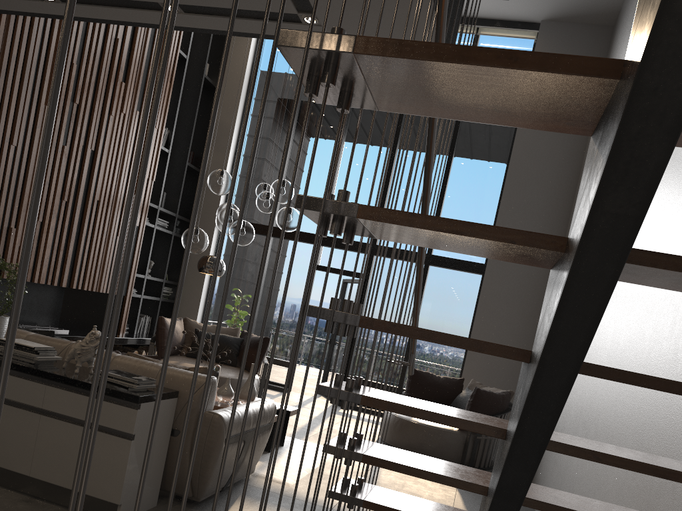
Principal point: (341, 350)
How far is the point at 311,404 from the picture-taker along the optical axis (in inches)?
334

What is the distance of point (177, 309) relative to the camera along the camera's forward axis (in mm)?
698

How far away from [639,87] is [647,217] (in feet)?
9.95

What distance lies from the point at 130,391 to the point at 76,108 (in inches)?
184

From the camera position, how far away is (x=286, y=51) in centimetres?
101

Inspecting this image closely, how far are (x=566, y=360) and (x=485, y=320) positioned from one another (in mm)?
7421

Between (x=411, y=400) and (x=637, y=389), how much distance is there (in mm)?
1528

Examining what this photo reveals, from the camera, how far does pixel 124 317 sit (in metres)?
7.97

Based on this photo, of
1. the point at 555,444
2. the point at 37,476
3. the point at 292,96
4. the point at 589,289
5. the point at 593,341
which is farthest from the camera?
the point at 292,96

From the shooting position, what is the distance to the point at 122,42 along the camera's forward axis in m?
6.82

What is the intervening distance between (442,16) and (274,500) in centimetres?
315

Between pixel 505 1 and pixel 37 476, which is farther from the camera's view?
pixel 505 1

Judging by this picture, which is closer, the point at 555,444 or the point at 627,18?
the point at 555,444

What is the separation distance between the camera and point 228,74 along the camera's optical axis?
9260 mm

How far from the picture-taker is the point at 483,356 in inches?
328

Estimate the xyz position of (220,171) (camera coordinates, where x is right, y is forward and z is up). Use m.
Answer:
(-1.11, 5.37, 1.65)

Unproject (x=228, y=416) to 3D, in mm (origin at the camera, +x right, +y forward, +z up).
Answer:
(-673, 3477, -397)

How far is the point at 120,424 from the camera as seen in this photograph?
3.06 metres

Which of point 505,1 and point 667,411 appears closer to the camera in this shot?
point 667,411

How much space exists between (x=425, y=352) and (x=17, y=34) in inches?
245

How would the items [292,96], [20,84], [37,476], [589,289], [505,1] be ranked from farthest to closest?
[292,96]
[505,1]
[20,84]
[37,476]
[589,289]

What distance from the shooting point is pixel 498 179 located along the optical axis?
8.54 metres

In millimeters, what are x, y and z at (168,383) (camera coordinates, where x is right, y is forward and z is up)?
(-1018, 3447, -197)
